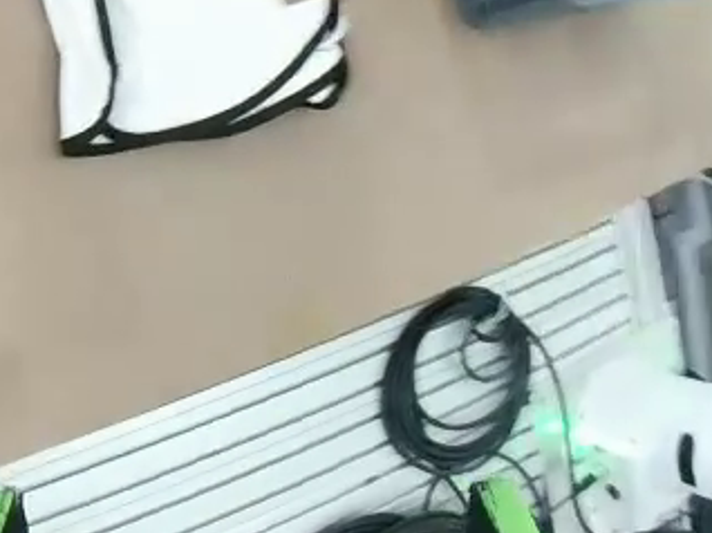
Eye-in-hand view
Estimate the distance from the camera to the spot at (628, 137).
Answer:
Roughly 71.6 centimeters.
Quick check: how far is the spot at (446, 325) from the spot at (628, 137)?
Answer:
Roughly 25.2 centimeters.
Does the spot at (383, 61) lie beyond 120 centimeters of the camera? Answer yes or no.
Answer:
No.
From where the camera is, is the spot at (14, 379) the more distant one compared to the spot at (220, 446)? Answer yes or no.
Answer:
No.
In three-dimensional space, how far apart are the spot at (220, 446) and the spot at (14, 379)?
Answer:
Roughly 25.1 centimeters.
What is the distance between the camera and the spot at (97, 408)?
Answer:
Roughly 51.0 centimeters.
